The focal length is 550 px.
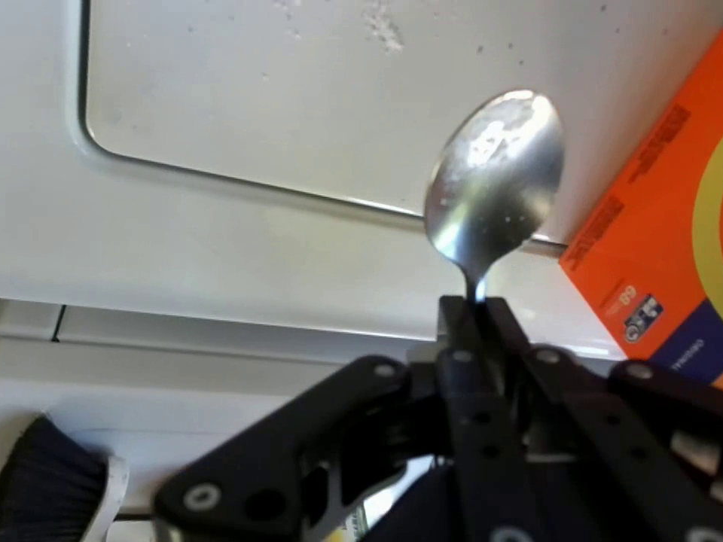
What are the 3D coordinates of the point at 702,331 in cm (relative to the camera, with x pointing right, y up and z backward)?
(15.4, -2.7, -24.6)

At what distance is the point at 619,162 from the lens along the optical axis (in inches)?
11.80

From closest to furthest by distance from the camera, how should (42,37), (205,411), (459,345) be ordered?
(459,345)
(42,37)
(205,411)

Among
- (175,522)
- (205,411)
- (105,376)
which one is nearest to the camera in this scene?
(175,522)

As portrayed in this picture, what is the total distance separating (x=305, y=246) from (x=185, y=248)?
62mm

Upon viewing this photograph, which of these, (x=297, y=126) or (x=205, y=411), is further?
(x=205, y=411)

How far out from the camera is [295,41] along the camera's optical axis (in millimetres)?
230

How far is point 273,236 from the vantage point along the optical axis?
11.50 inches

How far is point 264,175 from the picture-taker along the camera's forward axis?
268 millimetres

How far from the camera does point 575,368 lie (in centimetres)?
12.3

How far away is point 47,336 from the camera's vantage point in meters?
0.352

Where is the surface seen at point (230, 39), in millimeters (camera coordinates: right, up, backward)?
(-53, 94, -226)

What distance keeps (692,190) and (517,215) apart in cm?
15.8

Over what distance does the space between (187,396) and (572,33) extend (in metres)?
0.301

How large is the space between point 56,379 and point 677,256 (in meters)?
0.346

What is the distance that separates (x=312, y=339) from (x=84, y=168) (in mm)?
216

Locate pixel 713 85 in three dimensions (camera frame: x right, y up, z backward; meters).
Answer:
(0.166, 0.087, -0.258)

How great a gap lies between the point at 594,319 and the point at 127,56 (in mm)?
326

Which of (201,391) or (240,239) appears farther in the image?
(201,391)

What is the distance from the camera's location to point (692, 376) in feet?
0.811

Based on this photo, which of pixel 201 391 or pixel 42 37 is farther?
pixel 201 391

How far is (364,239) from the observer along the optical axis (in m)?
0.304

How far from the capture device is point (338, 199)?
0.285m
